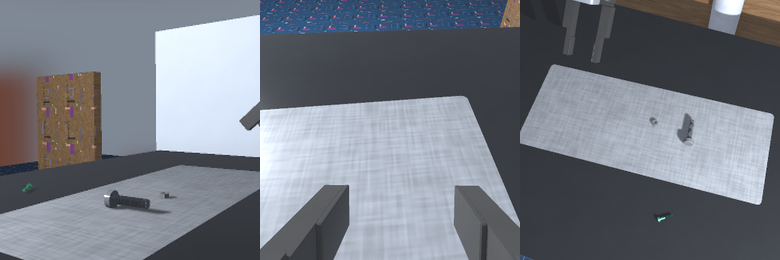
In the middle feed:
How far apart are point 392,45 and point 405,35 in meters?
0.045

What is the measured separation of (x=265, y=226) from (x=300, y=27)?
219.9cm

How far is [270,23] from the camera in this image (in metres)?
2.157

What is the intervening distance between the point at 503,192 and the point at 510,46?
0.299 m

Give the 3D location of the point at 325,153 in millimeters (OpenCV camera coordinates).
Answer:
(-73, 27, 264)

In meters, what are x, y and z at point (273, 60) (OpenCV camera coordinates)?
(-0.202, -0.121, 0.408)

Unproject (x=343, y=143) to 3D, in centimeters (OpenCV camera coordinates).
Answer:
(-5.4, 1.5, 27.3)

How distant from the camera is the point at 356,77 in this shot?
361 millimetres

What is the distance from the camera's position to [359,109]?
31.0 cm

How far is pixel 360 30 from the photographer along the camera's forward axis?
1974 millimetres

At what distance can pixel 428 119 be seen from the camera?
28.9 centimetres

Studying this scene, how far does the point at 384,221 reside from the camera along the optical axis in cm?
20.9

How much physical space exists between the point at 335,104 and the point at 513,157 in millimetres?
232

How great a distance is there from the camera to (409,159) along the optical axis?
0.251m

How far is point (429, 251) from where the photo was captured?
0.621 feet

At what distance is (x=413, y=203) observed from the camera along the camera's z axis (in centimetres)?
21.7

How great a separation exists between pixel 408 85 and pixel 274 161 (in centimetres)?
20.1
